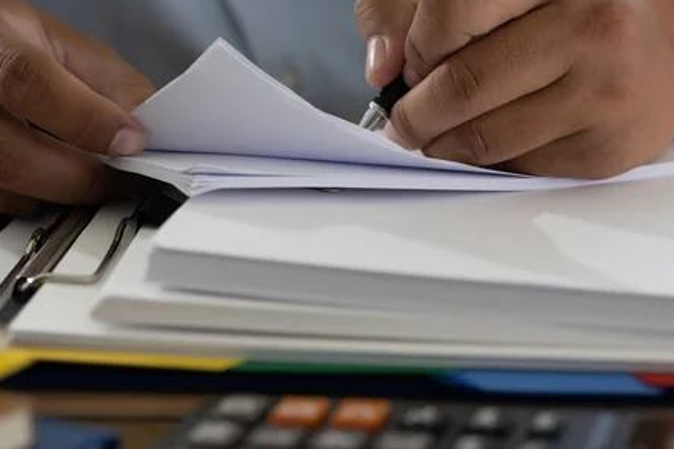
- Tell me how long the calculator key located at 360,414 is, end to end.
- Roughly 13 mm at its longest.
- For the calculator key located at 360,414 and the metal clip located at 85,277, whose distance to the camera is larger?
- I'd go with the metal clip.
